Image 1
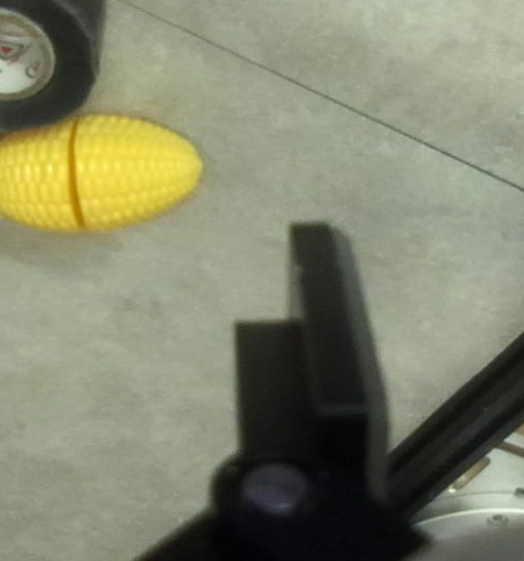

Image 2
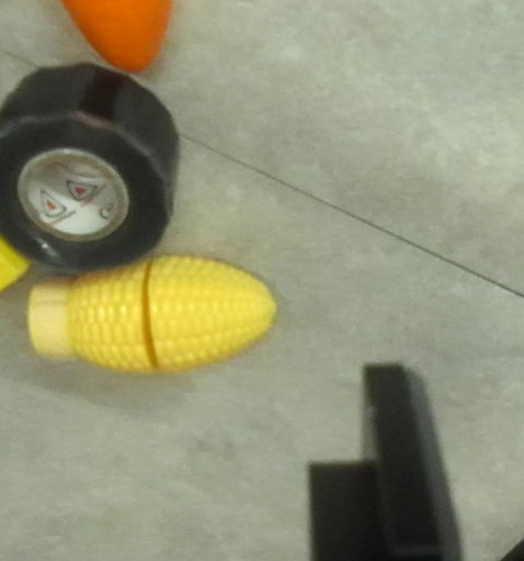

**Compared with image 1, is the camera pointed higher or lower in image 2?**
Higher.

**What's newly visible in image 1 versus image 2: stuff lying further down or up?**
Down.

